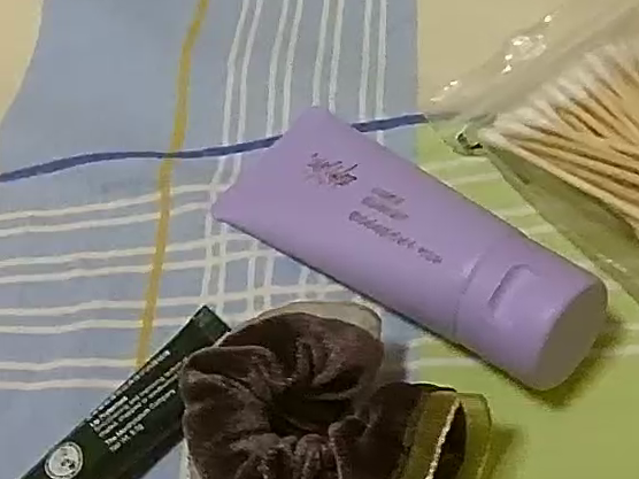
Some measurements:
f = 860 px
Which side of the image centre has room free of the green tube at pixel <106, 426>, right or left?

Right

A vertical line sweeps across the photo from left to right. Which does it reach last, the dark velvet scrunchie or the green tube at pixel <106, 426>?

The dark velvet scrunchie

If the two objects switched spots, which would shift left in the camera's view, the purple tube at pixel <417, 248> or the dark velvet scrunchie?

The purple tube

